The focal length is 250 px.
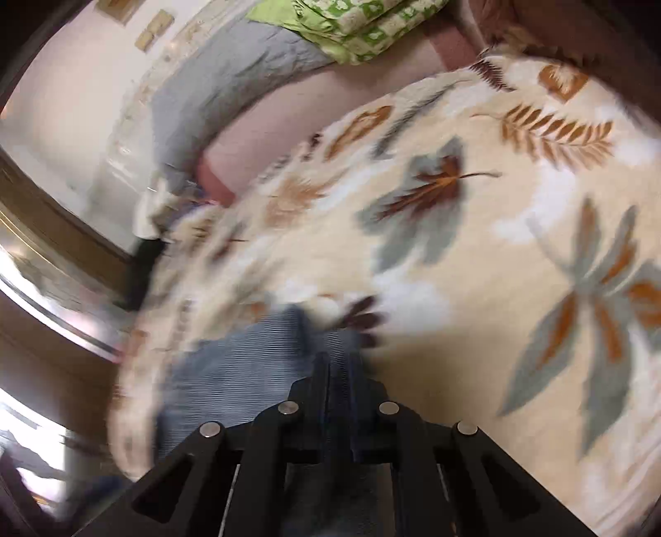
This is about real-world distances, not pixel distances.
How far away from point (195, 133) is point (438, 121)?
0.58 m

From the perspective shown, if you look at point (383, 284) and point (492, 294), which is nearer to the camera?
point (492, 294)

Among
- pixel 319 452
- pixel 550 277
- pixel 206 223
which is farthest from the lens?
pixel 206 223

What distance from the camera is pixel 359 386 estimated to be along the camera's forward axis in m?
0.09

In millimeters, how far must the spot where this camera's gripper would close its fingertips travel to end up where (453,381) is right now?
72

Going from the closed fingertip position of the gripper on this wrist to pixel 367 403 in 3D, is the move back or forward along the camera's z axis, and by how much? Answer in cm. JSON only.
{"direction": "back", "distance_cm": 4.6}

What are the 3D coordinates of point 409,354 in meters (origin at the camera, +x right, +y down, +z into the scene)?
(0.049, 0.042, 0.160)

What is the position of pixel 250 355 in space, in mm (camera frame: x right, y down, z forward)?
(-69, 52, 196)

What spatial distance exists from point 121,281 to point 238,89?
1197 millimetres

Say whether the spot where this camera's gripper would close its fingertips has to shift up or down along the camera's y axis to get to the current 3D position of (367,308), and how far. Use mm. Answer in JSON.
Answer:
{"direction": "up", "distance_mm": 23}

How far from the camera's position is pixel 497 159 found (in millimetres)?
182

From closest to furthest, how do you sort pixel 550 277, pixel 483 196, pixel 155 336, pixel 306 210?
pixel 550 277 → pixel 483 196 → pixel 306 210 → pixel 155 336

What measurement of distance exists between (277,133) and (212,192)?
275 mm

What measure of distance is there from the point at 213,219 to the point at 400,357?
0.66 m

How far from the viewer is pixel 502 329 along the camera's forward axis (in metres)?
0.13

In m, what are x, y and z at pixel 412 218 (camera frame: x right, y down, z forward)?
(0.069, -0.066, 0.214)

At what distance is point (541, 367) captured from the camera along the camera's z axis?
0.10 meters

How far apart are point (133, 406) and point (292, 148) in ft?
2.42

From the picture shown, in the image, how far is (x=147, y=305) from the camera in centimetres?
69.4

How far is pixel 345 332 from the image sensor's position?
191 millimetres

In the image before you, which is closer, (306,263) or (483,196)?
(483,196)

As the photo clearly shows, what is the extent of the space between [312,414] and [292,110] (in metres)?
0.60

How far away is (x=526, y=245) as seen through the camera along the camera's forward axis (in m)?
0.14

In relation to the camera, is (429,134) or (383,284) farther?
(429,134)

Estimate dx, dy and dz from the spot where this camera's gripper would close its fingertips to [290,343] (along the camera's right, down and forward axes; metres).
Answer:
(-0.035, 0.003, 0.059)

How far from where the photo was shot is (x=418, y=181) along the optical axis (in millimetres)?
231

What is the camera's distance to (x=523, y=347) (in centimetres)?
11.4
